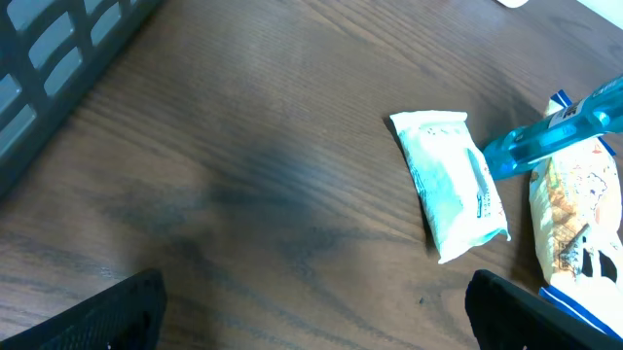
the white wipes pack at (446,163) width (real)	56 mm
the white wipes pack at (446,163) tip-to-tip length	115 mm
